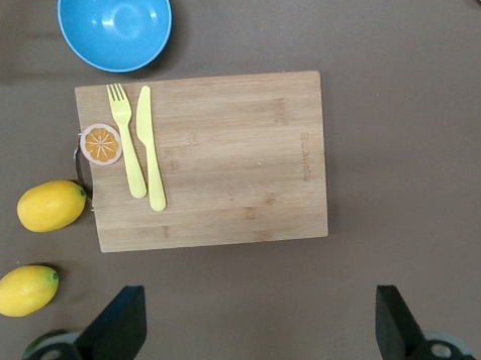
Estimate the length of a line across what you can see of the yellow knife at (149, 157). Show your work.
Real size ≈ 16.8 cm
Endpoints: (140, 90), (157, 211)
Size in the image = √((157 - 140)² + (211 - 90)²) = 122 px
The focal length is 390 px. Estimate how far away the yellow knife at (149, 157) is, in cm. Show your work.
Depth = focal length · real size / size in the image = 390 · 16.8 / 122 = 53.7 cm
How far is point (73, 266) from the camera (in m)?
0.57
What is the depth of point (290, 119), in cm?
53.5
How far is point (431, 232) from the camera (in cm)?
58.6
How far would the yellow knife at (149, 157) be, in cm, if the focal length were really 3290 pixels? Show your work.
Depth = focal length · real size / size in the image = 3290 · 16.8 / 122 = 453.0 cm
